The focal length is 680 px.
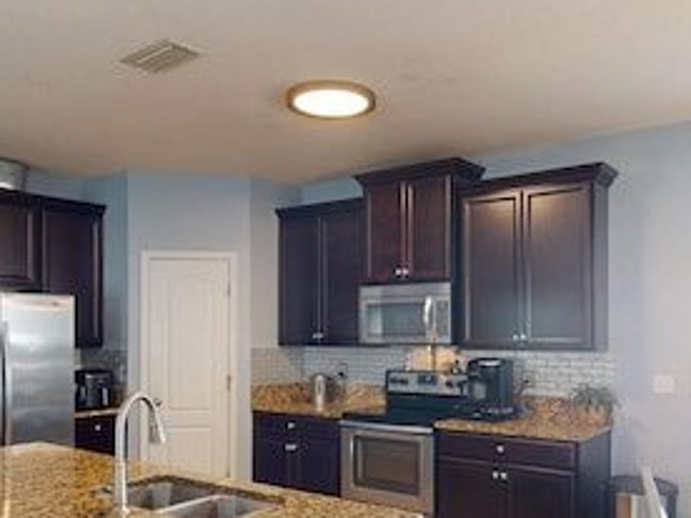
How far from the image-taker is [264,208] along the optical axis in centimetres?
546

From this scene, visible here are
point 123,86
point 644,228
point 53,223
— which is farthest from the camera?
point 53,223

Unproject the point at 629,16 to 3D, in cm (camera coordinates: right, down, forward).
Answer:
(106, -89, 265)

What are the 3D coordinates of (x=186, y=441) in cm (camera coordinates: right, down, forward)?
(-119, 137, 499)

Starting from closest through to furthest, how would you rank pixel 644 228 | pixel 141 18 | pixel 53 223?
pixel 141 18 → pixel 644 228 → pixel 53 223

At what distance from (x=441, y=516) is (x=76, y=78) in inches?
123

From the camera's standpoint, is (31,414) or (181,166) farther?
(181,166)

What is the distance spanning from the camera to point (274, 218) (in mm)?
5534

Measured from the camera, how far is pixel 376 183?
4755 millimetres

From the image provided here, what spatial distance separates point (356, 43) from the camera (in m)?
2.90

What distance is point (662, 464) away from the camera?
3854 mm

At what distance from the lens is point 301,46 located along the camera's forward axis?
9.58 ft

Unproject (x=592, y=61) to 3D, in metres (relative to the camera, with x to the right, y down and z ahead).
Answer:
(1.08, -0.85, 3.09)

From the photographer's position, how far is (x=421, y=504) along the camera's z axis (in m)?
4.13

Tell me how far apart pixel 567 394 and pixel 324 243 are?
2101 millimetres

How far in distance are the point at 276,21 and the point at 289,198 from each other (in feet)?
9.98

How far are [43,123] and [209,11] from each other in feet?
6.05

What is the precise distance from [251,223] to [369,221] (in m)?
1.06

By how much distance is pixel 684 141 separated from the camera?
13.0 ft

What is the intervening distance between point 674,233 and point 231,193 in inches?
123

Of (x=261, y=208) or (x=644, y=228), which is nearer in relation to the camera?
(x=644, y=228)

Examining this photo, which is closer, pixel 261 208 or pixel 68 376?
pixel 68 376

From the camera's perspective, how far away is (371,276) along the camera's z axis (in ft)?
15.6
